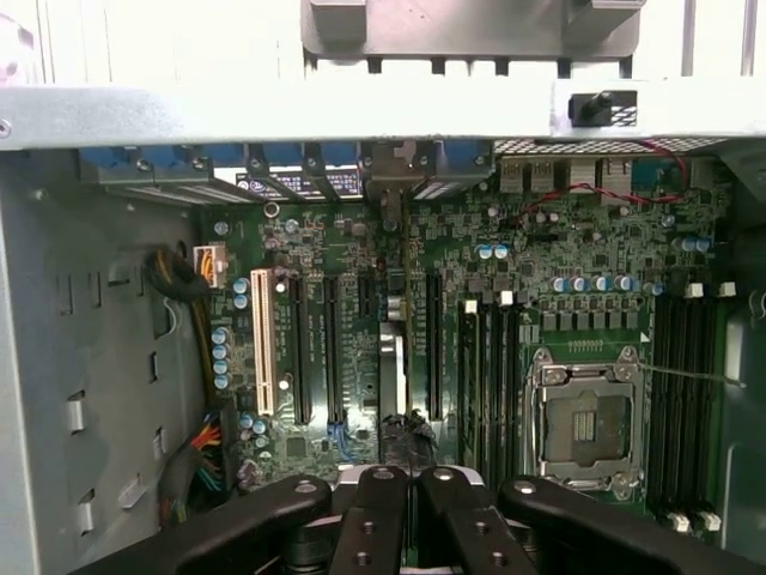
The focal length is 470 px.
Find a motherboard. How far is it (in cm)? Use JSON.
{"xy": [500, 320], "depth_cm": 28.5}
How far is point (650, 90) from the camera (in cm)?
13.2
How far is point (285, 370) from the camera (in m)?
0.288
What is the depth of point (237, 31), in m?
0.283
